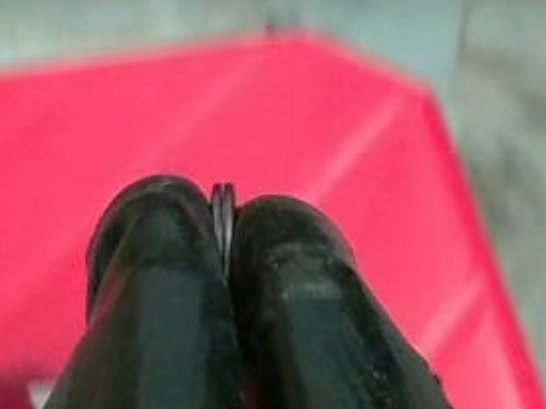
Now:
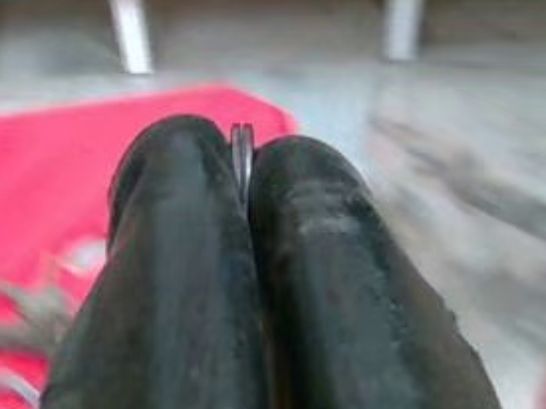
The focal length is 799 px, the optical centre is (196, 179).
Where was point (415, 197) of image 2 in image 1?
[526, 158]
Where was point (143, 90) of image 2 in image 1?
[163, 9]
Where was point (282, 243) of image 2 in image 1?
on the gripper
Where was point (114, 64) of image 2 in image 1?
out of view
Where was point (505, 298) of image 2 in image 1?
out of view
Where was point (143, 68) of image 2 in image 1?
out of view
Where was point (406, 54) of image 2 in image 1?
out of view
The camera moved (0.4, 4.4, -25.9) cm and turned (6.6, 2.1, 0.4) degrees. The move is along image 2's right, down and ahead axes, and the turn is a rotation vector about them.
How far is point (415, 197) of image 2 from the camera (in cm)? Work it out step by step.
Match in image 1: (526, 158)
Lens distortion: small
With the camera's turn undone = (526, 158) rotated by (-6.6, -2.1, -0.4) degrees = (493, 248)
Shift in x = 493 − 415 = 78 px
Pixels from centre = 493 − 196 = 297 px
Depth = (focal length × move right − pixels from centre × move ahead) / shift = (799 × 0.4 − 297 × (-25.9)) / 78 = (319.6 − (-7692.3)) / 78 = 8011.9 / 78 = 102.7 cm
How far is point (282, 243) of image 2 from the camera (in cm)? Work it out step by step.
Match in image 1: it moves with the camera, so can't triangulate
Depth by eye ≈ 7.0 cm
